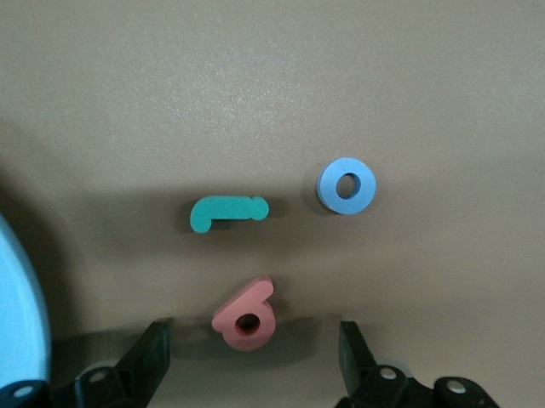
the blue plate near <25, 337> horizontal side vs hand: left
